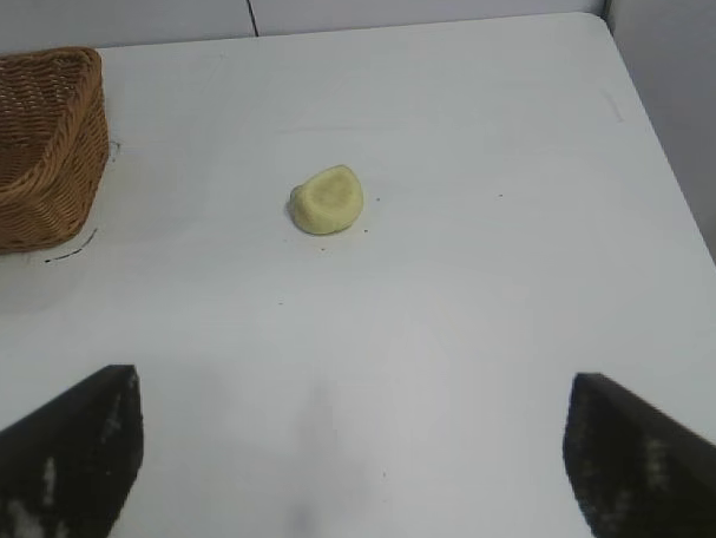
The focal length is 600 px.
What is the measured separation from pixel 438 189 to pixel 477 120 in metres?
0.10

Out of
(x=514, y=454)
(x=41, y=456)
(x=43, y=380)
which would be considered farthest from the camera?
(x=43, y=380)

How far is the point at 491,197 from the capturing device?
494 millimetres

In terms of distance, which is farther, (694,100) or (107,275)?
(694,100)

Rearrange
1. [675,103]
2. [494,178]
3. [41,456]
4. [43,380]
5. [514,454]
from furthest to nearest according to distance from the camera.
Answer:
[675,103], [494,178], [43,380], [514,454], [41,456]

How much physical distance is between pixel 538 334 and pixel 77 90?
40.2cm

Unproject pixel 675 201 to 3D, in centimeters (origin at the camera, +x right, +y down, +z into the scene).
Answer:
(24.7, -5.3, 47.5)

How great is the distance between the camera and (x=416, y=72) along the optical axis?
0.62m

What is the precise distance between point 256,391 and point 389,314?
0.344 feet

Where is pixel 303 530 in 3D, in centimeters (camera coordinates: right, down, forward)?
(-3.0, 14.3, 33.7)

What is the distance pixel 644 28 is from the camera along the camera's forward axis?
616mm

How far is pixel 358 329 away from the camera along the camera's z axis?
0.42 metres

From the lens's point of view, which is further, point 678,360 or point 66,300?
point 66,300

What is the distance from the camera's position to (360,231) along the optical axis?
48.0 centimetres

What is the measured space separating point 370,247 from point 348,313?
6.4 cm

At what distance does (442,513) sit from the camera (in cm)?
33.7

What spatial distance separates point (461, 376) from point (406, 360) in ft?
0.12

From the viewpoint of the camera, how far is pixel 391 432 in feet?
1.21

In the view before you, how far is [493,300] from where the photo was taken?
42.7 centimetres

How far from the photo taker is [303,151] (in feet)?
1.81

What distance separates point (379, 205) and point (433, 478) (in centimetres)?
22.9

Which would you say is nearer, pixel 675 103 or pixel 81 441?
pixel 81 441

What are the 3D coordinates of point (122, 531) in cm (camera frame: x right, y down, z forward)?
(-13.2, 14.6, 34.4)
